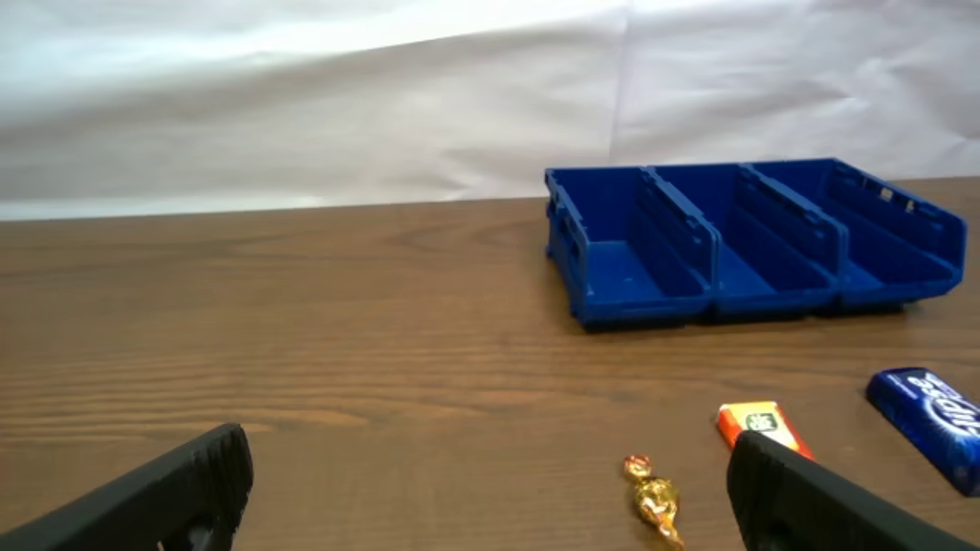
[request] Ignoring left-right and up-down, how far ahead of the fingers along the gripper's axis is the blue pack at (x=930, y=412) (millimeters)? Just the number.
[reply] 166
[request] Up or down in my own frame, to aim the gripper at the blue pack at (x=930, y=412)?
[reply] down
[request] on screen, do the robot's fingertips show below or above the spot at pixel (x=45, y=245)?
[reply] below
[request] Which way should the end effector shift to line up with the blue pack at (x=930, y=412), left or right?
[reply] right
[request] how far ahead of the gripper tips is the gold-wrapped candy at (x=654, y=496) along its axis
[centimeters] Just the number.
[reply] 11.4
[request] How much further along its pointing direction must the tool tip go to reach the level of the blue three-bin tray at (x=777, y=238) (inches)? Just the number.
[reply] 13.5
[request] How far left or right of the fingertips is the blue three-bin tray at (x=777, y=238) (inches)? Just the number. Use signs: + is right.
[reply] 9.3
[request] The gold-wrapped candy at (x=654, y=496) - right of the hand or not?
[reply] yep
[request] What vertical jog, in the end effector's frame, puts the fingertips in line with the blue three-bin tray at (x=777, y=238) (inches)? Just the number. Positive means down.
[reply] 3.4
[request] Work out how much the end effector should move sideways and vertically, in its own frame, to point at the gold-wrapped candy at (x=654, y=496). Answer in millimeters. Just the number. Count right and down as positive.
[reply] 84, 143
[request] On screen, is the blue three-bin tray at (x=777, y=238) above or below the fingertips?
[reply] above
